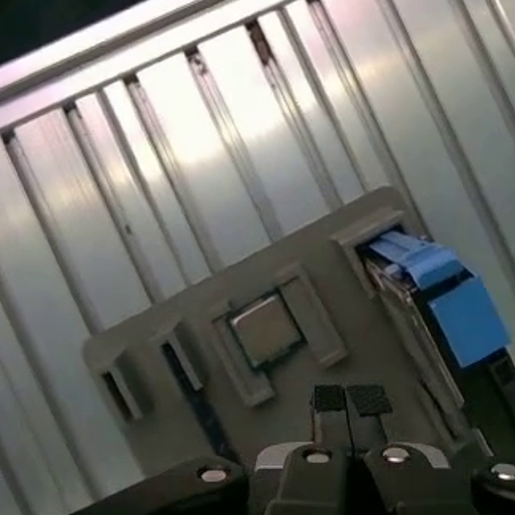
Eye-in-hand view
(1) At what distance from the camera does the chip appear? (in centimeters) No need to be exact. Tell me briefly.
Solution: It's about 36 cm away.
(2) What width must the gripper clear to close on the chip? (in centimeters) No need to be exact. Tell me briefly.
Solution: Just about 3 cm.
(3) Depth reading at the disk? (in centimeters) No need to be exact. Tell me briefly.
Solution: It's roughly 22 cm from the lens.
